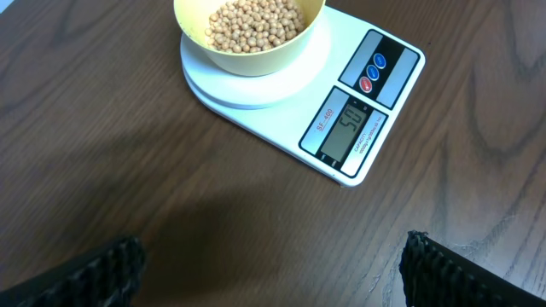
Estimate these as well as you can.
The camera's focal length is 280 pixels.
Does the display exceed the width that fits between gripper fingers opened to 4 cm?
Options: No | Yes
No
the spot where the pale yellow bowl seen at [262, 63] is: what camera-relative move (left/right, up/down, forward/back) gets the display seen at [351, 119] there?
Options: 8 cm left, then 4 cm down, then 3 cm back | 8 cm right, then 4 cm up, then 3 cm back | 8 cm right, then 4 cm down, then 3 cm back | 8 cm left, then 4 cm up, then 3 cm back
8 cm left, then 4 cm up, then 3 cm back
